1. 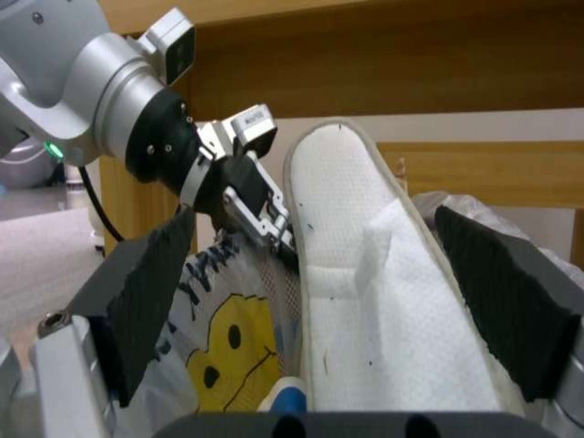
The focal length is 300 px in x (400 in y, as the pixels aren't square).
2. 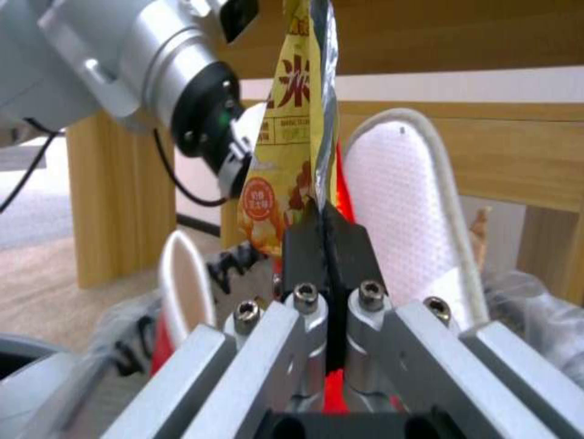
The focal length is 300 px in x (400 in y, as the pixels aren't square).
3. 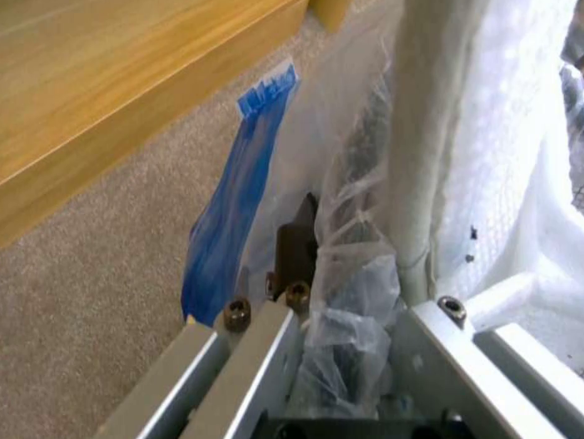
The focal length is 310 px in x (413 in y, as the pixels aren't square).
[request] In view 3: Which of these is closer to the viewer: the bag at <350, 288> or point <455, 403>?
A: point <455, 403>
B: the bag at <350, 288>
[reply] A: point <455, 403>
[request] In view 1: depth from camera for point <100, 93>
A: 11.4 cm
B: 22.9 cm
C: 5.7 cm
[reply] B: 22.9 cm
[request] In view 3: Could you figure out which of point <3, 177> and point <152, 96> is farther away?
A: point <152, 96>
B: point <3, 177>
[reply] A: point <152, 96>
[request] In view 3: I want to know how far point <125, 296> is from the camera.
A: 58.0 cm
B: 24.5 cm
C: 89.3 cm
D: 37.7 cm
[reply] D: 37.7 cm
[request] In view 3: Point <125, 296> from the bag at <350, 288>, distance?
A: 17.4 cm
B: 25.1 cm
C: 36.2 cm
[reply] C: 36.2 cm
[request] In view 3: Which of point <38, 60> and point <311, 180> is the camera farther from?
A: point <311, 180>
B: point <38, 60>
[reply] B: point <38, 60>
